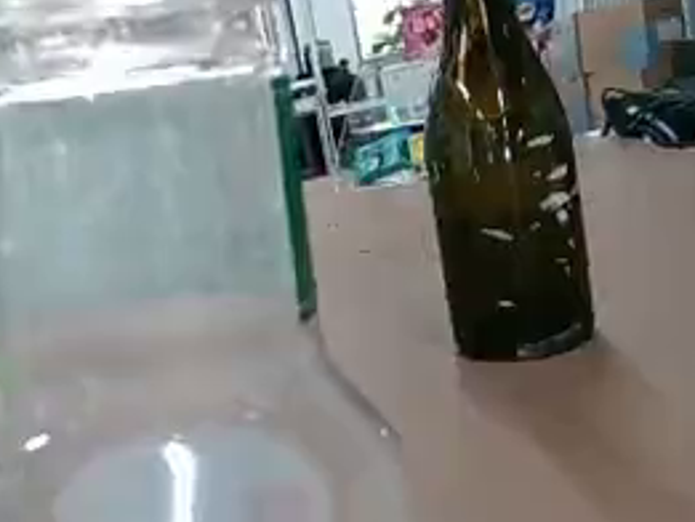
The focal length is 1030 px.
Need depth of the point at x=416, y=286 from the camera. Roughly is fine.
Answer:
85 centimeters.
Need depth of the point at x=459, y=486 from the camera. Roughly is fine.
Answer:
45 centimeters.
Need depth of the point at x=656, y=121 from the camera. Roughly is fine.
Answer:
144 centimeters.
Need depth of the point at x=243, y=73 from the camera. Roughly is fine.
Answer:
11 centimeters.
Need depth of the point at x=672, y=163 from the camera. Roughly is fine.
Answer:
123 centimeters.
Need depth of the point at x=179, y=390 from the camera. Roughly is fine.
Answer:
10 centimeters.
